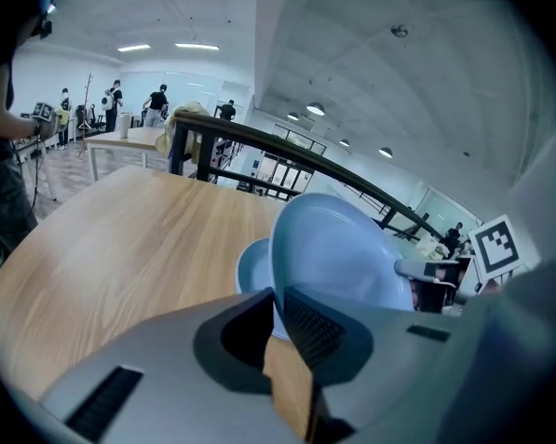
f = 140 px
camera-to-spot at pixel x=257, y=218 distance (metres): 0.5
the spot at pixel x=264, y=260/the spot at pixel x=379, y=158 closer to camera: spot at pixel x=264, y=260
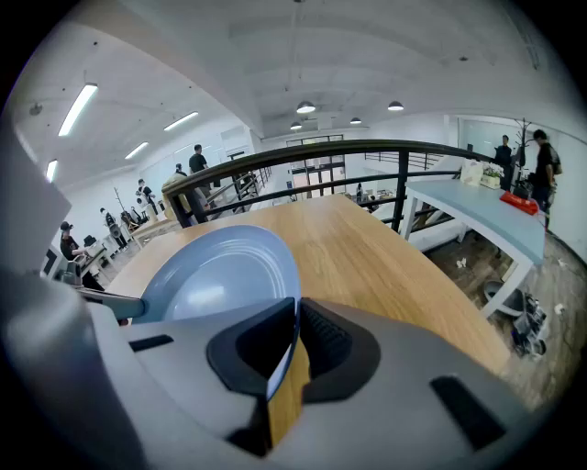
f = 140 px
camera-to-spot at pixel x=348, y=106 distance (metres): 4.3
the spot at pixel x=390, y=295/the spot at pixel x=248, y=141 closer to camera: spot at pixel x=390, y=295
